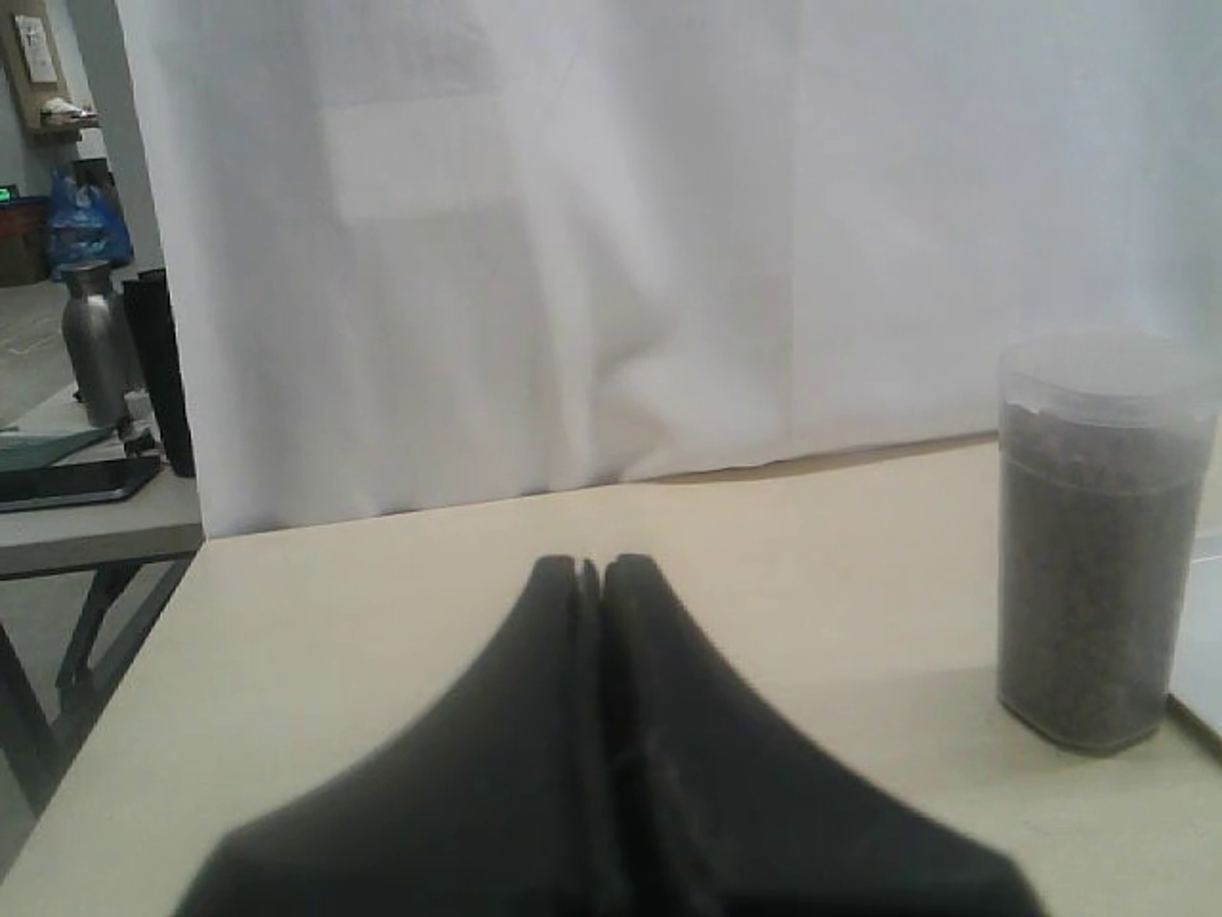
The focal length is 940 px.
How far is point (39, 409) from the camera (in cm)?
116.4
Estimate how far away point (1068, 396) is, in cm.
38.6
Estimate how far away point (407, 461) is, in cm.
72.0
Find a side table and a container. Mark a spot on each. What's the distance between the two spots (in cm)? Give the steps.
Side table: at (88, 509), depth ≈ 87.6 cm
Container: at (1098, 545), depth ≈ 39.6 cm
Difference across the image ≈ 68.5 cm
Depth difference = 87.6 − 39.6 = 48.0 cm
Total distance = √(difference across the image² + depth difference²) = √(68.5² + 48.0²) = 83.6 cm
